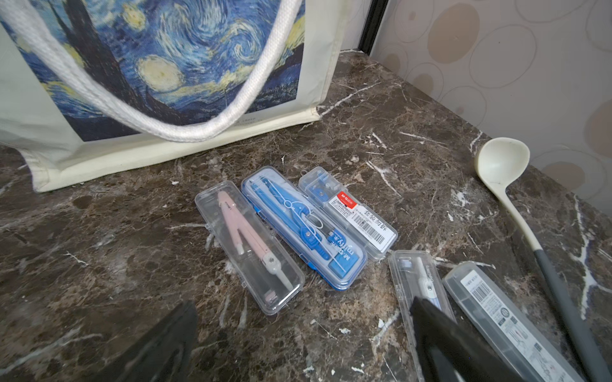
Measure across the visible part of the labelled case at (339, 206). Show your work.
Actual span ≈ 12.4 cm
Opposite edges: (303, 175), (388, 248)
Span in pixels = √((388 − 303)² + (248 − 175)²) = 112 px
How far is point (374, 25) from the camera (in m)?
0.597
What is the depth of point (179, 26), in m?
0.159
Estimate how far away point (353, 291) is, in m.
0.210
